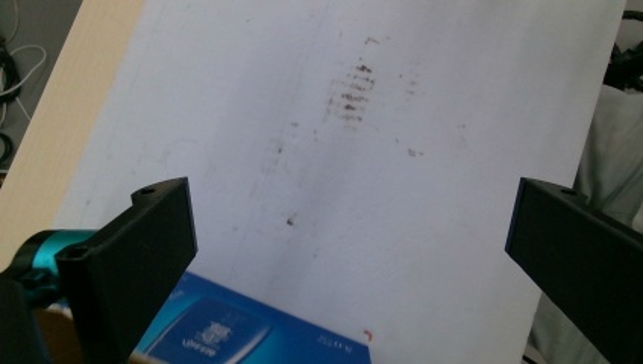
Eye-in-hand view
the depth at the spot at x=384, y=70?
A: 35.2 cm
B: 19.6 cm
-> A
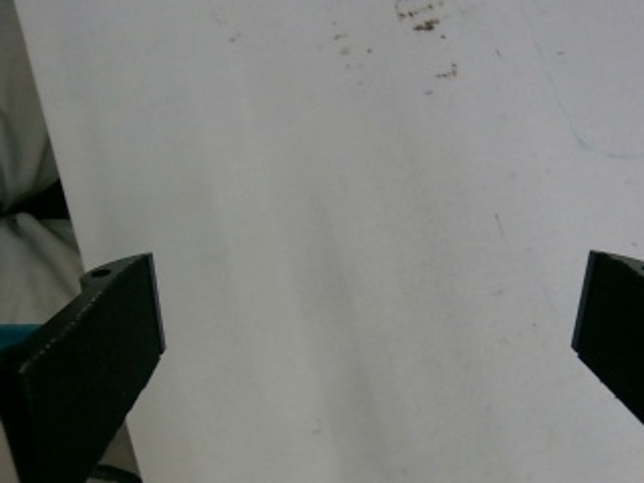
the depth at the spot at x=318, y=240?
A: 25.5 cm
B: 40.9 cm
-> A
